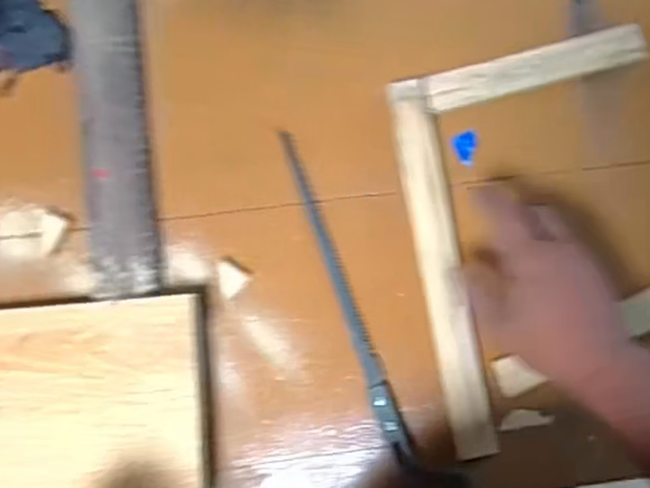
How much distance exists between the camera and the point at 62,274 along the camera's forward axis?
1.943 ft

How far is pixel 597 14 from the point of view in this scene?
54.5cm

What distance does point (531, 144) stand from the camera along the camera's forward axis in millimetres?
548

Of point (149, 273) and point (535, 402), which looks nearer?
point (535, 402)

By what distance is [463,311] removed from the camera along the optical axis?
0.53 meters

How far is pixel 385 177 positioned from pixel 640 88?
0.718 feet

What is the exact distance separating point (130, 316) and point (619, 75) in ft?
1.38

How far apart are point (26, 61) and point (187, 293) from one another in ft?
0.79

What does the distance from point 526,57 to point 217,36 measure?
0.25 m

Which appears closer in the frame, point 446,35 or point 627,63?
point 627,63

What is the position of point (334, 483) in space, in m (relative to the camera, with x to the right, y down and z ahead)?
(0.009, 0.186, 0.543)

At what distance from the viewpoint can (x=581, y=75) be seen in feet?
1.76

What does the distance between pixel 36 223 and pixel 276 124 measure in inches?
7.79

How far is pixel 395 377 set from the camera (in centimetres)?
53.8

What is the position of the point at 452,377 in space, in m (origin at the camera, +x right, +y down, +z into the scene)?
(0.098, 0.102, 0.523)

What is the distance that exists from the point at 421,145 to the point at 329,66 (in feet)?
0.36

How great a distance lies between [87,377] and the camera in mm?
552

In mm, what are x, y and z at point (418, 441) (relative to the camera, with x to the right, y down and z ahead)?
(73, 153, 528)

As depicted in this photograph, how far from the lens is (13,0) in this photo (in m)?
0.63

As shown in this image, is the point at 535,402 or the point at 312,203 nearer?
the point at 535,402

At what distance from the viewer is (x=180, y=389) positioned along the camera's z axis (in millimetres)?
538
